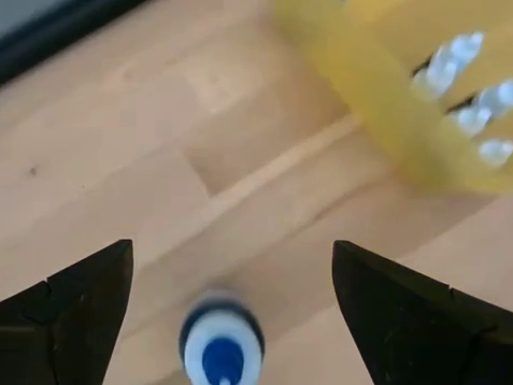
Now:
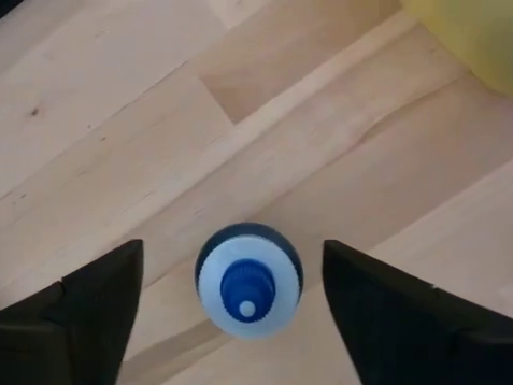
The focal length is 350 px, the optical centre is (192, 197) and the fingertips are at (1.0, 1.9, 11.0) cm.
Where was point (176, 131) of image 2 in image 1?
[161, 199]
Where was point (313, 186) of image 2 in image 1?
[275, 256]
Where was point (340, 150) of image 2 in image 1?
[298, 226]
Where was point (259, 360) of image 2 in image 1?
out of view
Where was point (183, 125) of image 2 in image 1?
[167, 194]
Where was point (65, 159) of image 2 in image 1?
[58, 216]
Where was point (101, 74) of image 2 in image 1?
[96, 142]
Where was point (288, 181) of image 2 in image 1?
[255, 250]
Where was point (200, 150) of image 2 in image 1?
[181, 217]
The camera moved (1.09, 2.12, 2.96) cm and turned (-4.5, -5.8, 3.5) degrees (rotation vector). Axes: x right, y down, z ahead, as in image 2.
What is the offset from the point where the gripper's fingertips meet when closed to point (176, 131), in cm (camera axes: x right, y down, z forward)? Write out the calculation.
In image 1: (161, 199)
Lens distortion: small
Without the rotation = (161, 199) rotated by (4.5, 5.8, -3.5) degrees = (196, 172)
Shift in y = 172 - 131 = 41 px
Pixels from centre = 172 - 197 = -25 px
Depth = (focal length × move down - pixels from centre × move ahead) / shift = (350 × 2.12 - (-25) × 2.96) / 41 = (742 - (-74)) / 41 = 816 / 41 = 19.9 cm
Right of the camera = (x - centre x) × depth / focal length = (176 - 192) × 19.9 / 350 = -0.9 cm
Down from the camera = (y - centre y) × depth / focal length = (131 - 197) × 19.9 / 350 = -3.8 cm
Offset = (right, down, depth) - fingertips = (-0.9, -3.8, 19.9) - (1.0, 1.9, 11.0) = (-1.9, -5.7, 8.9) cm
Would the fingertips close on that exact spot? no
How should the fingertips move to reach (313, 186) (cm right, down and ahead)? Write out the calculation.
In image 1: (275, 256)
Lens distortion: small
Without the rotation = (275, 256) rotated by (4.5, 5.8, -3.5) degrees = (315, 223)
Shift in y = 223 - 186 = 37 px
Pixels from centre = 223 - 197 = 26 px
Depth = (focal length × move down - pixels from centre × move ahead) / shift = (350 × 2.12 - 26 × 2.96) / 37 = (742 - 76.96) / 37 = 665.04 / 37 = 18.0 cm
Right of the camera = (x - centre x) × depth / focal length = (313 - 192) × 18.0 / 350 = 6.2 cm
Down from the camera = (y - centre y) × depth / focal length = (186 - 197) × 18.0 / 350 = -0.6 cm
Offset = (right, down, depth) - fingertips = (6.2, -0.6, 18.0) - (1.0, 1.9, 11.0) = (5.2, -2.5, 7.0) cm
Would the fingertips close on that exact spot? no
